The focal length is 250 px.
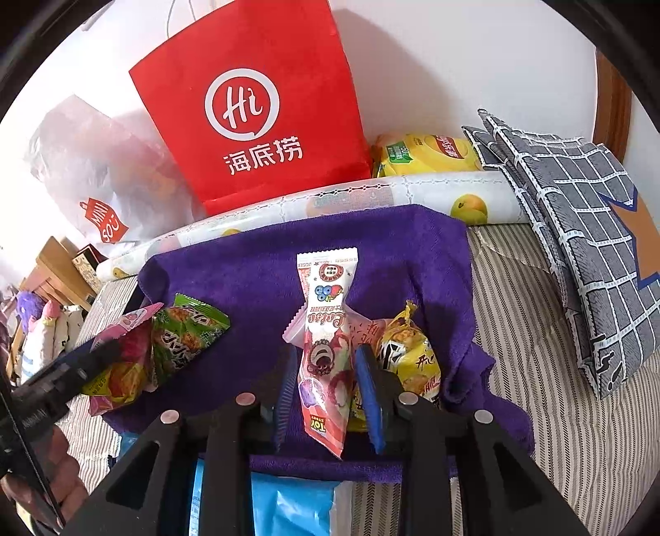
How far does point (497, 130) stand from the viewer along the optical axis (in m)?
0.17

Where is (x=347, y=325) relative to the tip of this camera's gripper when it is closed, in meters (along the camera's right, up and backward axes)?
(0.010, 0.015, -0.010)

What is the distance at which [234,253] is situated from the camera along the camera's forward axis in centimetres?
26.0

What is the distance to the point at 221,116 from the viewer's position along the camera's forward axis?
20.7cm

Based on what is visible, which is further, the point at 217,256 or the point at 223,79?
the point at 217,256

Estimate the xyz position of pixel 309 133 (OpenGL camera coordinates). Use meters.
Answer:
(-0.017, 0.153, -0.221)

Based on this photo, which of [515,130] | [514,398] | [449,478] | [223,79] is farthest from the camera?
[515,130]

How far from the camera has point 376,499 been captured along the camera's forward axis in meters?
0.11

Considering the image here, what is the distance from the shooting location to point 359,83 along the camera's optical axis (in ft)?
0.83

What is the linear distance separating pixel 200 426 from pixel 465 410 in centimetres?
12.2

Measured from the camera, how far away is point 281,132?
22.1 cm

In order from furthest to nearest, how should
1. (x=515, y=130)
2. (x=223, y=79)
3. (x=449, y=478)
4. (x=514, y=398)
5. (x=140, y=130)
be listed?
(x=140, y=130) → (x=515, y=130) → (x=223, y=79) → (x=514, y=398) → (x=449, y=478)

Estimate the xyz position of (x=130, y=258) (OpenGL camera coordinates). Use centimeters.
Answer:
(-29.5, 4.3, -29.9)

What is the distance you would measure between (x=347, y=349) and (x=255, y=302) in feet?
0.40

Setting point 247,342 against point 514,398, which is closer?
point 514,398

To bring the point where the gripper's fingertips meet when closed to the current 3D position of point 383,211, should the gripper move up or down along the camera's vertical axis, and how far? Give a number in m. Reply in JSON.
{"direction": "up", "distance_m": 0.105}

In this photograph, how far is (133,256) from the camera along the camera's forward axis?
0.30 metres

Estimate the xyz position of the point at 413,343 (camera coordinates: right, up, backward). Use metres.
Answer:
(0.039, -0.025, -0.106)

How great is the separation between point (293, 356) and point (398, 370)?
47mm

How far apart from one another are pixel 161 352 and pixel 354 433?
163mm

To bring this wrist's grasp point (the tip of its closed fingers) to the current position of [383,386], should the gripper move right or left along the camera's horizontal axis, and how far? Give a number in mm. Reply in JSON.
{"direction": "right", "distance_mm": 19}

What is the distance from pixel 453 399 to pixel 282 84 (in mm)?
278

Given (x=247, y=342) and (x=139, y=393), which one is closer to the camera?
(x=139, y=393)

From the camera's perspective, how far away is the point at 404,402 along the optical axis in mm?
74

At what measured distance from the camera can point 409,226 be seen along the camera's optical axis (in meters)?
0.21

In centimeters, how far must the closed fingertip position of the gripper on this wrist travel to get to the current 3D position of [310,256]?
6.8

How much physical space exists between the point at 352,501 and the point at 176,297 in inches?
9.03
